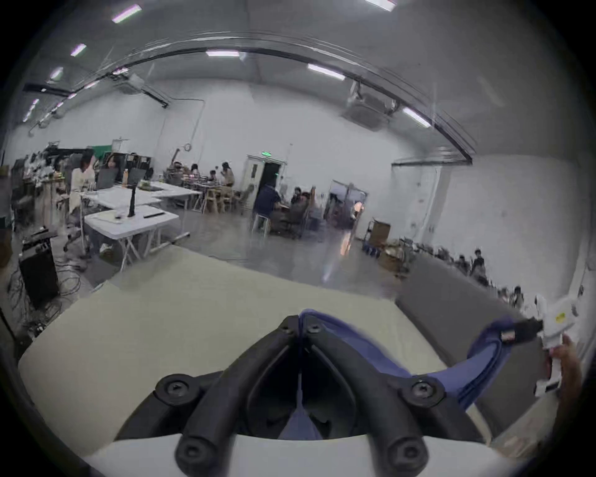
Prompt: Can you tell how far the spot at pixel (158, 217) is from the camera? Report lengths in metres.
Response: 0.940 metres, roughly.

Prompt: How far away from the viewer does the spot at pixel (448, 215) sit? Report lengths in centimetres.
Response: 551.6 centimetres.

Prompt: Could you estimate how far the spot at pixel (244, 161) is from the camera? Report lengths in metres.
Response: 6.065 metres.

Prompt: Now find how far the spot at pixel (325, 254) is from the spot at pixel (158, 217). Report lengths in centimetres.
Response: My estimate is 359.9 centimetres.

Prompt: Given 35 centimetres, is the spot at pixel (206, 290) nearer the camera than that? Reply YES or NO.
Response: NO

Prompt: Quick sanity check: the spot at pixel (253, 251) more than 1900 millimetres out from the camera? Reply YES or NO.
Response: YES

